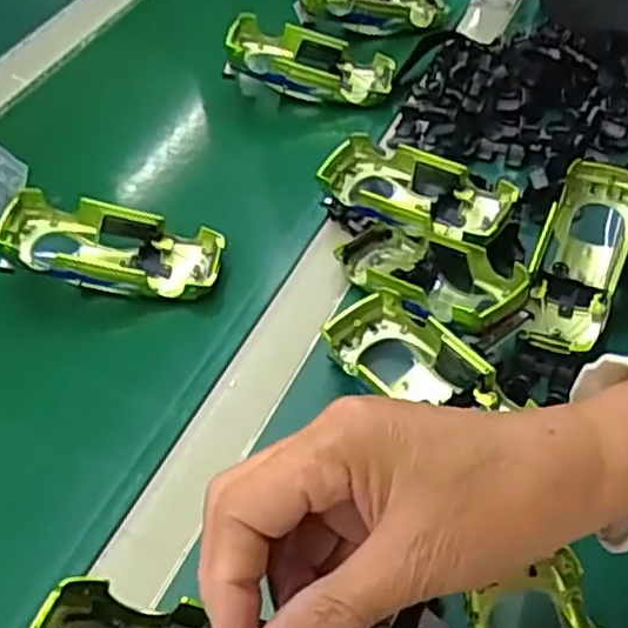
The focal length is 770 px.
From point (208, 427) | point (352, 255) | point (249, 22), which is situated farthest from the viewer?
point (249, 22)

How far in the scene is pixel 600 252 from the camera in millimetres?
487

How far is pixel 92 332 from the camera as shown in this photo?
1.711 feet

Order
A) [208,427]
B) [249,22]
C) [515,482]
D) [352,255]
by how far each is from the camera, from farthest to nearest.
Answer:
[249,22] → [352,255] → [208,427] → [515,482]

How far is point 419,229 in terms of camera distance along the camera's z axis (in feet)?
1.634

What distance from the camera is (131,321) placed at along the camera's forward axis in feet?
1.719

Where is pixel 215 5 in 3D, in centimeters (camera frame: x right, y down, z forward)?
(-10.6, -34.7, 94.2)

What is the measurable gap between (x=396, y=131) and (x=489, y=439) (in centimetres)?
41.9

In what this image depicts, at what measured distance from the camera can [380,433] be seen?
0.232 m

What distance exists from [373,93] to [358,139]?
0.113 meters

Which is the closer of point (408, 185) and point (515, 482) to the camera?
point (515, 482)

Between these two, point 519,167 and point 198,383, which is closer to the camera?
point 198,383

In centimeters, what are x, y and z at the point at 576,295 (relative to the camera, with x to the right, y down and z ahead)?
(16.3, -1.1, 46.5)

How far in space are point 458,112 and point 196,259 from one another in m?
0.233

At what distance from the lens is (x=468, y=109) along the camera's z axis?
582 millimetres

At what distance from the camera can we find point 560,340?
448mm

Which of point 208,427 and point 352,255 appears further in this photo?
point 352,255

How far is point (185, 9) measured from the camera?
0.949 metres

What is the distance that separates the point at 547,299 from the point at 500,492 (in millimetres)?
268

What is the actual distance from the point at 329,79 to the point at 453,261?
0.764 feet

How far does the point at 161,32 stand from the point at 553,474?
2.842 feet

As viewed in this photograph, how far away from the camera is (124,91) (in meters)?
1.022

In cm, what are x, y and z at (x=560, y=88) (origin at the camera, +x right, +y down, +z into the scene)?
(19.5, -17.6, 60.6)
